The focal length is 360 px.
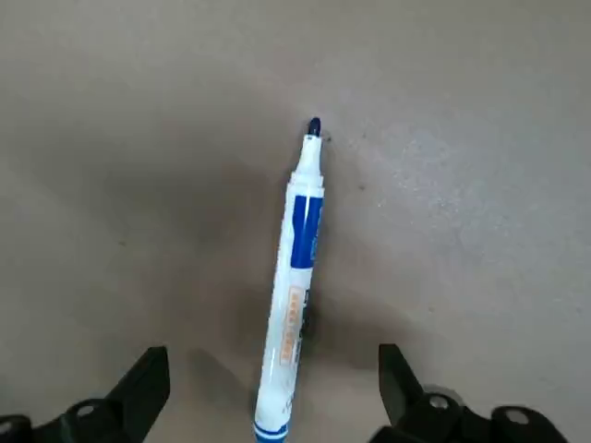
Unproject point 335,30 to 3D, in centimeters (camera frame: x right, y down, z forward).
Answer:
(1.5, -7.6, 14.0)

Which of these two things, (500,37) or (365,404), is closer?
(500,37)

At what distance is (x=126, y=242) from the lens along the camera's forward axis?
0.507ft

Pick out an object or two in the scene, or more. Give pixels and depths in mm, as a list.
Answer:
- marker (295, 268): 140 mm

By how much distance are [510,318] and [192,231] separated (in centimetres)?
13.9

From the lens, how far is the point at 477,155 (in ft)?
0.466

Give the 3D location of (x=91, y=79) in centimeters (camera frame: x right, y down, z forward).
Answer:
(-8.5, -6.0, 14.7)

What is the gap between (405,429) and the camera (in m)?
0.084

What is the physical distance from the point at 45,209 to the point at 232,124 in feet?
0.297

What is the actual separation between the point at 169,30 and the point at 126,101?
0.033m

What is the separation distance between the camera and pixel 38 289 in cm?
15.9

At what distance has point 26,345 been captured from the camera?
16.3 cm

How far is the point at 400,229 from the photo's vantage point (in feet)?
0.483

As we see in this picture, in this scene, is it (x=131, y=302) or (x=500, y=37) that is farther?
(x=131, y=302)

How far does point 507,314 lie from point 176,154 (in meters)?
0.154

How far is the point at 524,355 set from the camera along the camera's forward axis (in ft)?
0.494

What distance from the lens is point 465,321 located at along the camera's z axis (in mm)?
150
